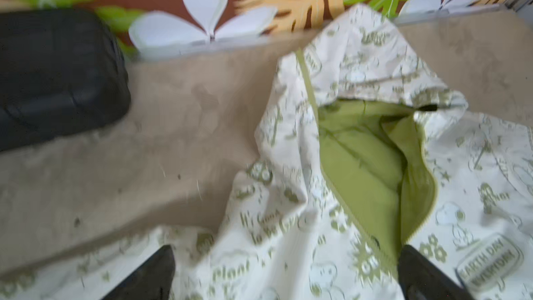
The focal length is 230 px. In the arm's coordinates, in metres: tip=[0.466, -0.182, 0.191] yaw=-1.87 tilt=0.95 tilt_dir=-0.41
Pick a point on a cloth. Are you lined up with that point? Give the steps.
Cloth: at (380, 169)
Spot straight below the gripper: (263, 257)
Error right in the image ≈ 0.158 m
Error up in the image ≈ 0.101 m
Image right, in the arm's axes = (cos(yaw), sin(yaw)) = (cos(-1.87), sin(-1.87)) = (-0.295, -0.956)
Image up, in the arm's axes = (-sin(yaw), cos(yaw)) = (0.956, -0.295)
Move = error right × image right + error up × image up = 0.158 × (-0.295, -0.956) + 0.101 × (0.956, -0.295) = (0.050, -0.181) m
Goal = tip + move = (0.466, -0.182) + (0.050, -0.181) = (0.516, -0.363) m
Length of the move = √(0.050² + (-0.181)²) = 0.188 m
Lined up (within 0.02 m)? 0.188 ≥ 0.02, so no
